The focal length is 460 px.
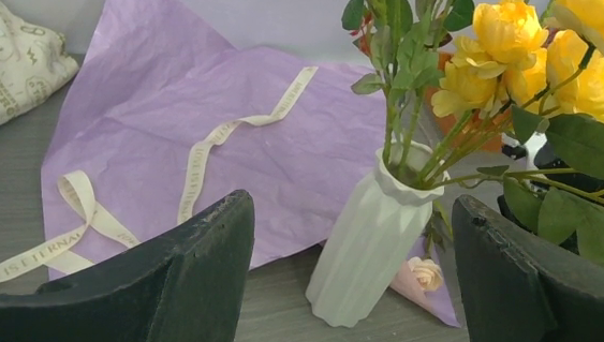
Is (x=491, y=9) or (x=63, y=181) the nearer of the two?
(x=491, y=9)

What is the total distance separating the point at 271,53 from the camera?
86.4 cm

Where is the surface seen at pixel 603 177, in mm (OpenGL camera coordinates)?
(156, -4, -223)

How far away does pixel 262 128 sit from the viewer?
74.3cm

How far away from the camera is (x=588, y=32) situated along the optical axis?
193mm

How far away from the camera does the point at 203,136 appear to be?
2.266ft

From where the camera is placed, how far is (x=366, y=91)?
34.2 centimetres

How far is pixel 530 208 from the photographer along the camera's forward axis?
0.28 m

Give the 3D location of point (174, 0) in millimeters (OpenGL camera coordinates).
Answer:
(-202, 274, -753)

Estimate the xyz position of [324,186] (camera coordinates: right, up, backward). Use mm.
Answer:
(35, -22, -691)

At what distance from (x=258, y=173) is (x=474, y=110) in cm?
41.4

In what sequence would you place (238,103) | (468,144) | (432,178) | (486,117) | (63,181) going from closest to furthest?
1. (486,117)
2. (468,144)
3. (432,178)
4. (63,181)
5. (238,103)

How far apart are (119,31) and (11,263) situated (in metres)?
0.33

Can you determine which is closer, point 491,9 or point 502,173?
point 491,9

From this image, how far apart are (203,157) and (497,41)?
43.6 cm

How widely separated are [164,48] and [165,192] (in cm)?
26.9

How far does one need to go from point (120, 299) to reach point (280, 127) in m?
0.69

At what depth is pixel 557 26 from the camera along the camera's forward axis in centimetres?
22.6

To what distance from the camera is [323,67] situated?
89.9 cm

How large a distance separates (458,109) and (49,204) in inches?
18.97

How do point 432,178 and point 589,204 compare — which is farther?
point 432,178

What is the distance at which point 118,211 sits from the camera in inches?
22.52

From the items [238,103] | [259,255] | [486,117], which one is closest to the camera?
[486,117]
